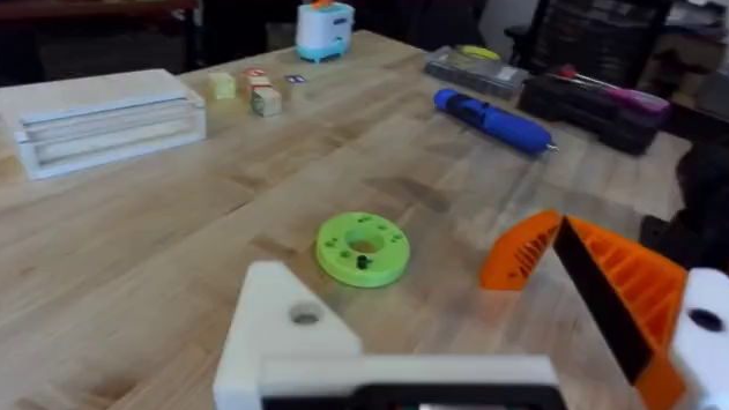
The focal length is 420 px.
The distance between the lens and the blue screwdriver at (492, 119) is 0.661 m.
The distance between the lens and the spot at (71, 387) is 0.264 m.
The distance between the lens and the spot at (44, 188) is 0.408 m.
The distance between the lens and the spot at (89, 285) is 0.327 m.
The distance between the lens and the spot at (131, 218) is 0.395 m.
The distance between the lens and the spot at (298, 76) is 0.669 m.
